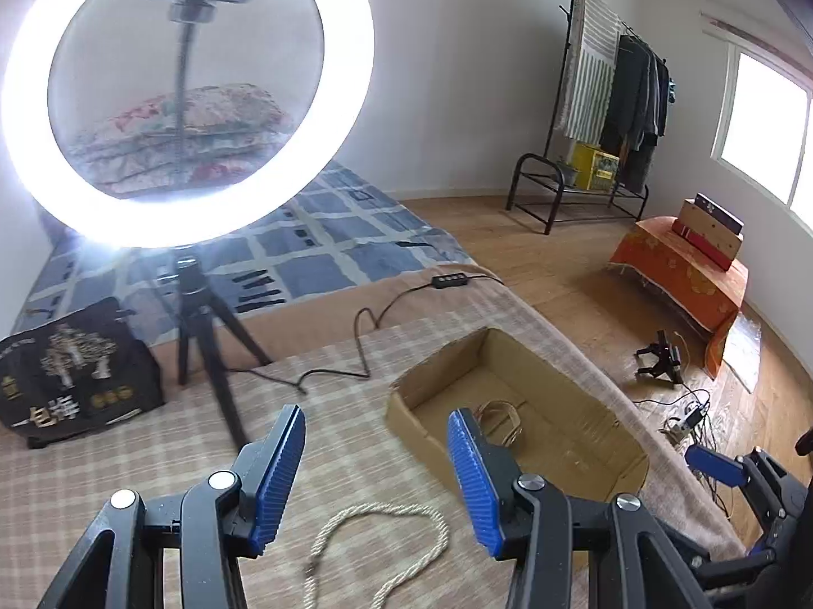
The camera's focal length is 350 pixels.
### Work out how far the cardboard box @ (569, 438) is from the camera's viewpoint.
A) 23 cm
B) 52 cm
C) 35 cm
C

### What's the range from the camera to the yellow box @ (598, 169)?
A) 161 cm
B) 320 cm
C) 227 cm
A

